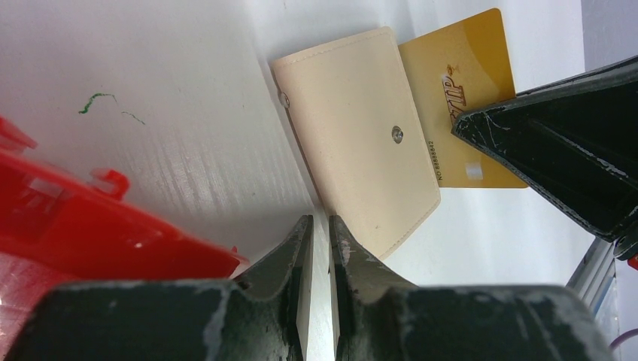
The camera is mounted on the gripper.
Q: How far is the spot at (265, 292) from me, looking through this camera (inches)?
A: approximately 2.6 inches
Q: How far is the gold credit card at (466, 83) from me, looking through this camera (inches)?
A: approximately 6.2 inches
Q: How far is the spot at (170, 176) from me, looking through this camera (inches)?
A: approximately 4.6 inches
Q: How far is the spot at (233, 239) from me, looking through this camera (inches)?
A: approximately 5.2 inches
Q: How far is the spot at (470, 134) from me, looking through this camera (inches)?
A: approximately 6.3 inches
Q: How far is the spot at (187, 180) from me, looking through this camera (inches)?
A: approximately 4.7 inches
